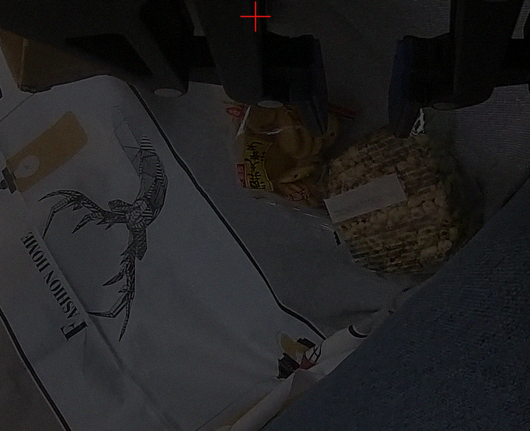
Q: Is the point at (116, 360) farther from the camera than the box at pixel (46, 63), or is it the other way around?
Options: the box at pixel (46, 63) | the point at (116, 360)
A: the point at (116, 360)
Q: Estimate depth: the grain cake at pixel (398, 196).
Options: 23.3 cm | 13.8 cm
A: 23.3 cm
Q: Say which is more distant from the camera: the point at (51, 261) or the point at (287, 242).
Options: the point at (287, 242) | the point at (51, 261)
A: the point at (51, 261)
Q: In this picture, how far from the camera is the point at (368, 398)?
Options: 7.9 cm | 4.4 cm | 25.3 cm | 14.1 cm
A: 14.1 cm
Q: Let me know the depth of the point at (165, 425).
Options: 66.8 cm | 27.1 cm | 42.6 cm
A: 42.6 cm
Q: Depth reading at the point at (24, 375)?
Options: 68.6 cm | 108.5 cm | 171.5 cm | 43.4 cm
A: 43.4 cm
